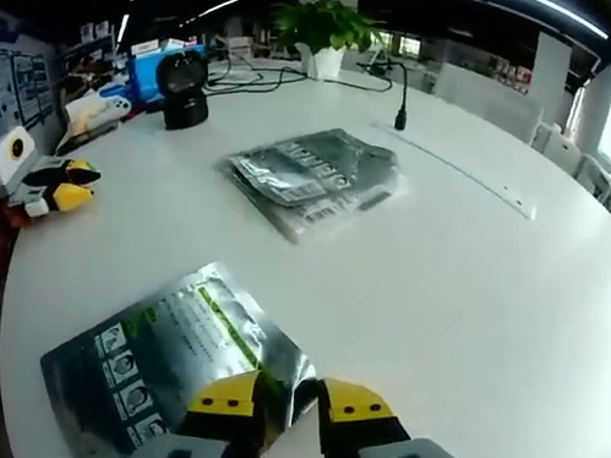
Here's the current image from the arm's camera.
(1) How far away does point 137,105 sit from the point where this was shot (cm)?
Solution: 51.8
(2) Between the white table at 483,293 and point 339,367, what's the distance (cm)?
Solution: 12.5
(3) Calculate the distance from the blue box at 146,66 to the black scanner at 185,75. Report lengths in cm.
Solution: 36.5
